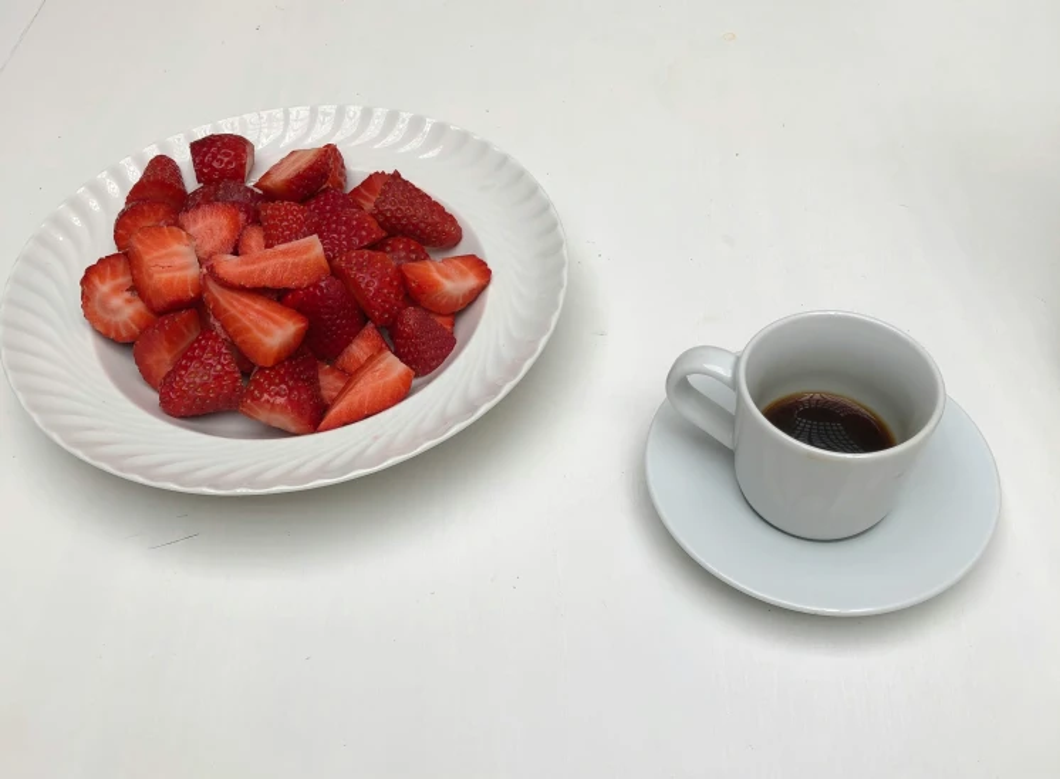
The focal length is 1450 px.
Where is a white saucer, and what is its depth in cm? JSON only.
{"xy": [841, 566], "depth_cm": 45.5}
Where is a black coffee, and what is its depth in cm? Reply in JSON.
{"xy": [830, 422], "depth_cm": 47.5}
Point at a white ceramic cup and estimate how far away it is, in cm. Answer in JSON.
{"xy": [817, 368], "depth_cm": 48.0}
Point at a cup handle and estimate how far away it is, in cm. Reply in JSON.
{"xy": [699, 401], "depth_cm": 48.2}
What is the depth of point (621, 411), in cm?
54.0
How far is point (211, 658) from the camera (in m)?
0.473
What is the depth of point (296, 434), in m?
0.517
